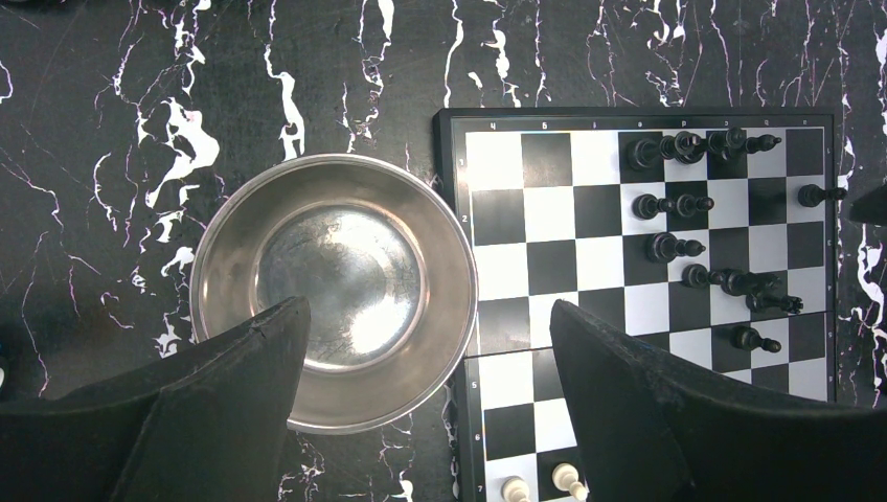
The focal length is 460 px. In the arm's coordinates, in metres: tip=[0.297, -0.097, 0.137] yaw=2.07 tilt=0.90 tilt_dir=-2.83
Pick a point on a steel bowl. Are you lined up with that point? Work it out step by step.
Steel bowl: at (337, 232)
Spot straight below the gripper: (386, 285)
Offset right in the image: about -0.028 m
Offset up in the image: about 0.030 m
Image right, in the arm's axes = (cos(yaw), sin(yaw)) = (cos(2.07), sin(2.07)) = (-0.479, 0.878)
Image up, in the arm's axes = (-sin(yaw), cos(yaw)) = (-0.878, -0.479)
Move = offset right * image right + offset up * image up = -0.028 * (-0.479, 0.878) + 0.030 * (-0.878, -0.479) = (-0.013, -0.039) m
Target = tip + move = (0.297, -0.097) + (-0.013, -0.039) = (0.284, -0.136) m
Length of the move = sqrt((-0.013)^2 + (-0.039)^2) = 0.041 m
Lined up (within 0.02 m)? 0.041 >= 0.02, so no
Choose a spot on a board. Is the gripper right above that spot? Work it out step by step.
Board: at (540, 187)
Spot straight below the gripper: (386, 285)
Offset right in the image: about 0.088 m
Offset up in the image: about 0.058 m
Image right, in the arm's axes = (cos(yaw), sin(yaw)) = (cos(2.07), sin(2.07)) = (-0.479, 0.878)
Image up, in the arm's axes = (-sin(yaw), cos(yaw)) = (-0.878, -0.479)
Move = offset right * image right + offset up * image up = 0.088 * (-0.479, 0.878) + 0.058 * (-0.878, -0.479) = (-0.093, 0.049) m
Target = tip + move = (0.297, -0.097) + (-0.093, 0.049) = (0.204, -0.048) m
Length of the move = sqrt((-0.093)^2 + 0.049^2) = 0.105 m
Lined up (within 0.02 m)? 0.105 >= 0.02, so no
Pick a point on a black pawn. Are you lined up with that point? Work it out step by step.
Black pawn: at (811, 194)
Spot straight below the gripper: (386, 285)
Offset right in the image: about 0.281 m
Offset up in the image: about 0.060 m
Image right, in the arm's axes = (cos(yaw), sin(yaw)) = (cos(2.07), sin(2.07)) = (-0.479, 0.878)
Image up, in the arm's axes = (-sin(yaw), cos(yaw)) = (-0.878, -0.479)
Move = offset right * image right + offset up * image up = 0.281 * (-0.479, 0.878) + 0.060 * (-0.878, -0.479) = (-0.187, 0.218) m
Target = tip + move = (0.297, -0.097) + (-0.187, 0.218) = (0.110, 0.121) m
Length of the move = sqrt((-0.187)^2 + 0.218^2) = 0.287 m
Lined up (within 0.02 m)? 0.287 >= 0.02, so no
